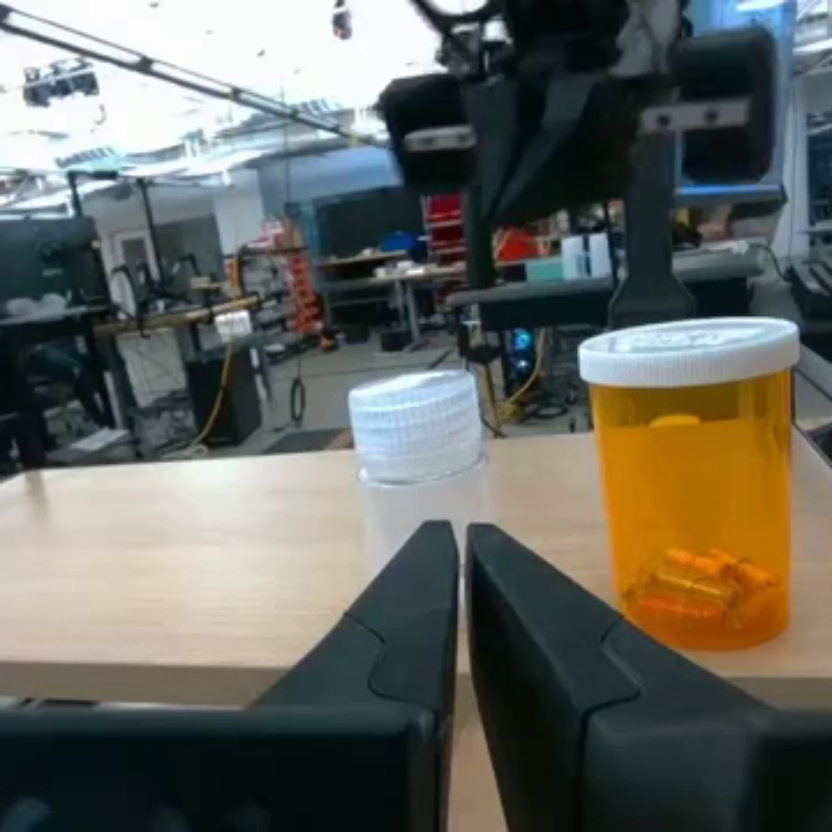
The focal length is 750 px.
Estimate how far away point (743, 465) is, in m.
0.157
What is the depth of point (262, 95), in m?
4.538
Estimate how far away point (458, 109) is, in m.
0.380
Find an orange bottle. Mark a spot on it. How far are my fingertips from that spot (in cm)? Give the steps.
Where the fingertips would meet: pixel (462, 554), depth ≈ 11.0 cm
Orange bottle: pixel (699, 486), depth ≈ 16.0 cm
Ahead = object depth - fingertip depth = 16.0 - 11.0 = 5.0 cm
Right of the fingertips ≈ 5.5 cm
Down from the fingertips ≈ -0.5 cm
Distance = √(ahead² + right² + down²) = √(5.0² + 5.5² + (-0.5)²) = 7.4 cm
